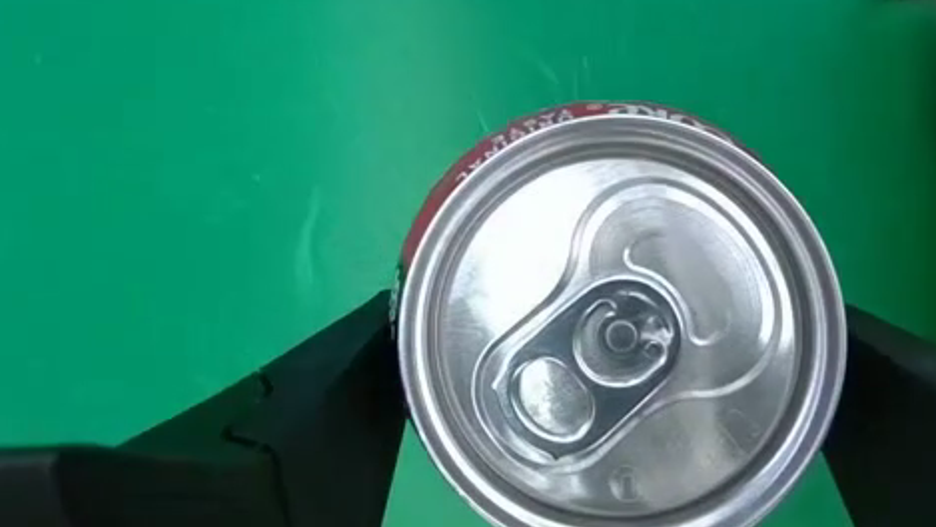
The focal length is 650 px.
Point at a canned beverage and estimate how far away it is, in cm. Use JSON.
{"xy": [621, 312], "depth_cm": 8.3}
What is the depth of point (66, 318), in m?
0.216
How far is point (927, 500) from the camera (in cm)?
7.3
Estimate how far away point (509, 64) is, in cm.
22.7
